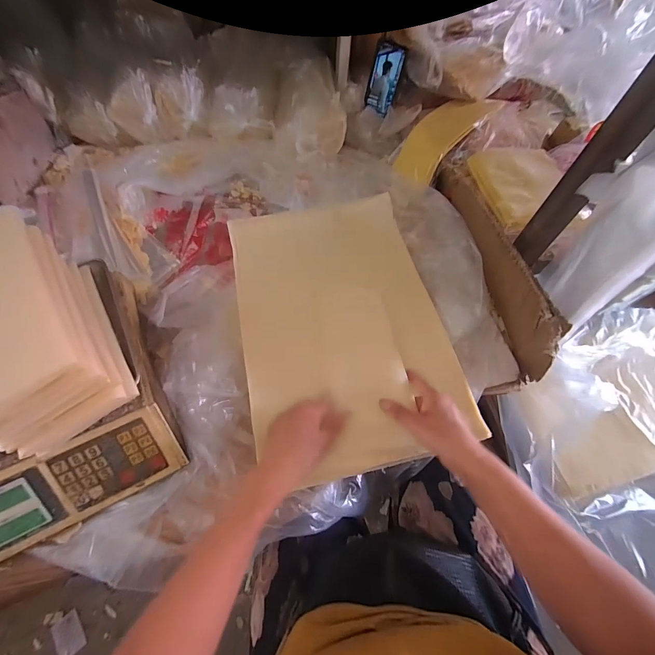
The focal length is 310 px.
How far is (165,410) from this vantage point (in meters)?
0.41

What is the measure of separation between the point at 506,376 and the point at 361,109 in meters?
0.67

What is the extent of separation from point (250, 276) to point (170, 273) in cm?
16.2

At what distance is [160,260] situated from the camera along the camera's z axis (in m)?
0.59

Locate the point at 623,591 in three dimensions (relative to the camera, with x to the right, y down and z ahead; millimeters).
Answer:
(240, 214, 249)

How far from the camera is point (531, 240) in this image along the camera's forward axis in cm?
51.2

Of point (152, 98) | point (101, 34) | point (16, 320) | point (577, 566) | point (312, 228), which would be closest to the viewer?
point (577, 566)

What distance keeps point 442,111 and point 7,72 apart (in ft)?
3.06

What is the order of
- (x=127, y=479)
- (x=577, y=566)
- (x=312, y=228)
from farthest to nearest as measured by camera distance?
(x=312, y=228), (x=127, y=479), (x=577, y=566)

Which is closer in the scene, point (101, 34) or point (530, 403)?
point (530, 403)

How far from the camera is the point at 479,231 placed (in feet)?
1.83

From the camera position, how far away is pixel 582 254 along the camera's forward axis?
0.41 metres

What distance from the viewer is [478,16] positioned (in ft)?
2.19

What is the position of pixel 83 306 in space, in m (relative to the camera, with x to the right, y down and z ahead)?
(-0.310, -0.026, 0.389)

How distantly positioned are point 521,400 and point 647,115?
1.565 ft

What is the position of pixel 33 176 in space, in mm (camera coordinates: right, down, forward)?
(-623, -320, 650)

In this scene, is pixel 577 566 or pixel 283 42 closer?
pixel 577 566

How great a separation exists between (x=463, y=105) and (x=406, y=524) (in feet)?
2.80

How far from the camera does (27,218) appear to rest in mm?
596

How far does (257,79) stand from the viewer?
80.9 centimetres

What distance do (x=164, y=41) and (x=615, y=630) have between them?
129.1 centimetres

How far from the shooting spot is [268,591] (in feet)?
1.33

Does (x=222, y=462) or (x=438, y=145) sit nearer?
(x=222, y=462)
